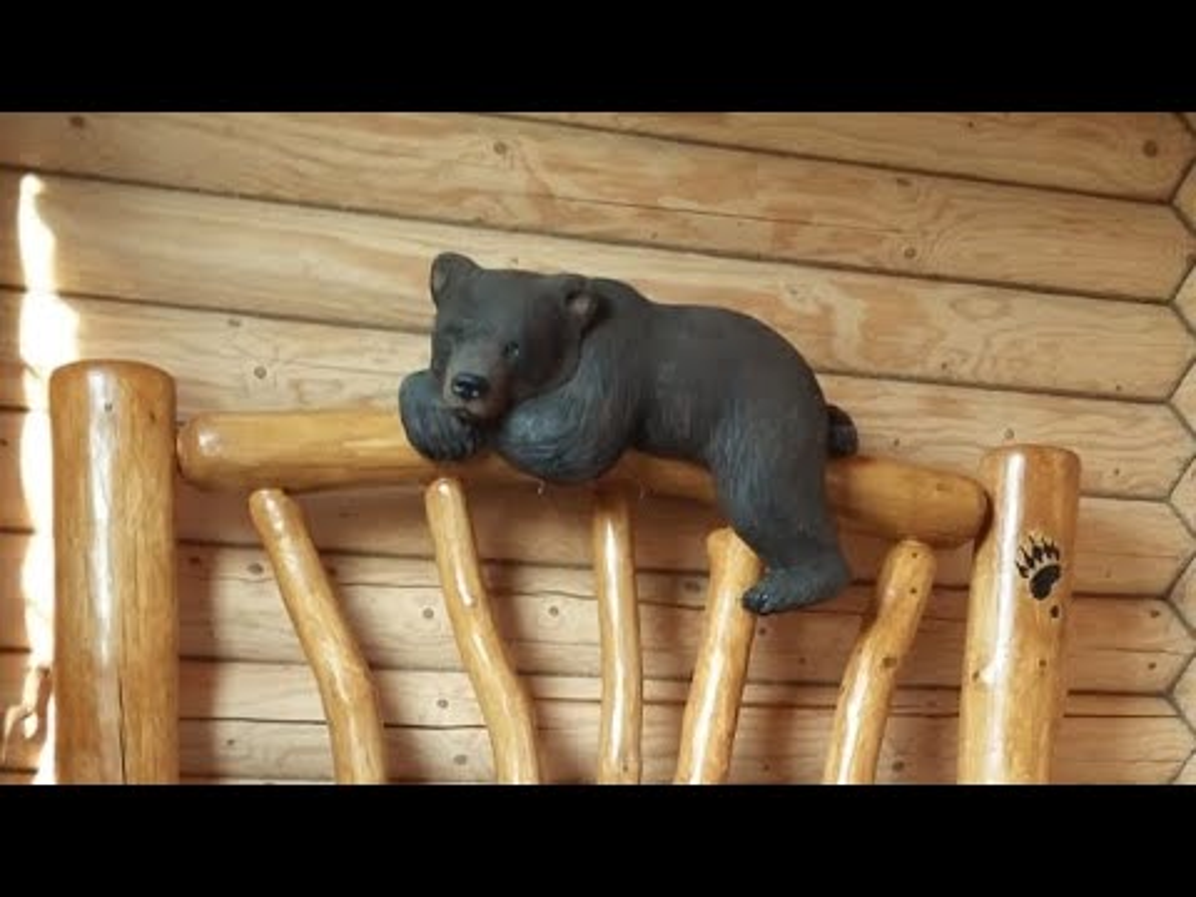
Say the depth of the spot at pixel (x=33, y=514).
2.88m
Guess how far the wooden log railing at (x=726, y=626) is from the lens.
2.81m
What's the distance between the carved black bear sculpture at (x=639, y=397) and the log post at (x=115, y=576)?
0.81m
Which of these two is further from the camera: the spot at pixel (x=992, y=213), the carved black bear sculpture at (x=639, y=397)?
The spot at pixel (x=992, y=213)
